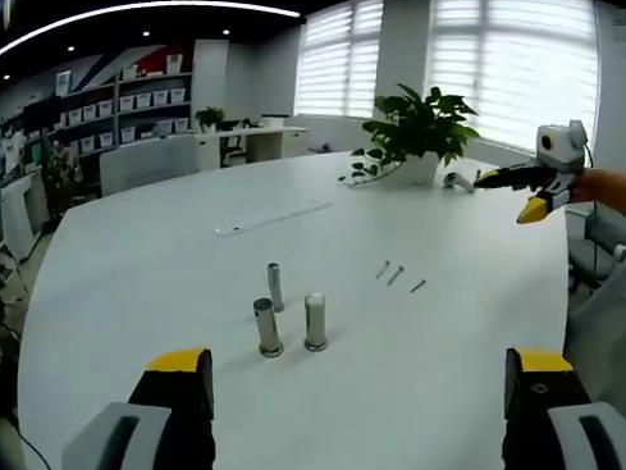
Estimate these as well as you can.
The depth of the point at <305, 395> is 0.221 m.
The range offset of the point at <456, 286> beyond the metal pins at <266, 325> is 0.120 m.
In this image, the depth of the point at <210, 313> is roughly 0.320 m.
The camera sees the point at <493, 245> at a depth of 0.486 m.
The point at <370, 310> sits 0.330 m from the camera.
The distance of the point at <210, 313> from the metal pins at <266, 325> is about 0.114 m.
